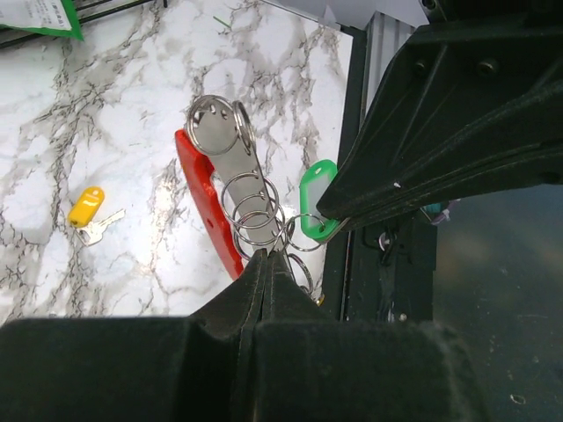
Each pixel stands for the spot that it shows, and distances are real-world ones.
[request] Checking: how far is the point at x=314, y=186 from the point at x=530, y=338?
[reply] 0.502 meters
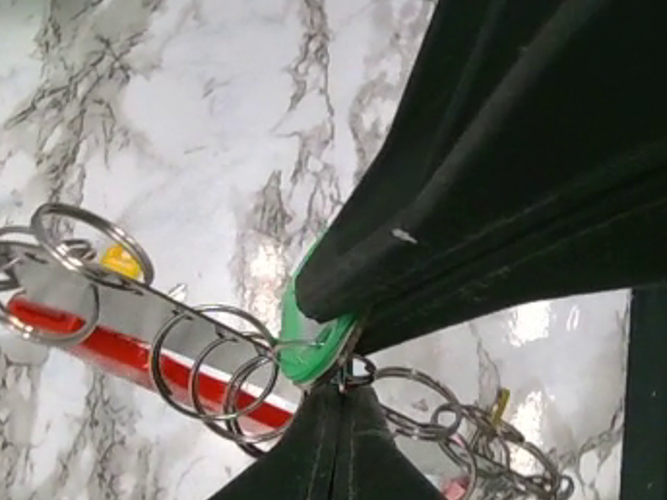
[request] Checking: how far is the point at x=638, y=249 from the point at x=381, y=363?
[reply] 0.327 meters
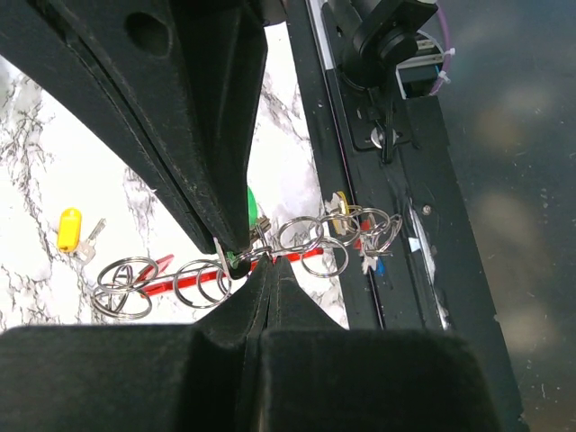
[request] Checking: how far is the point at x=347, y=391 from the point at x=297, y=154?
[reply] 0.390 meters
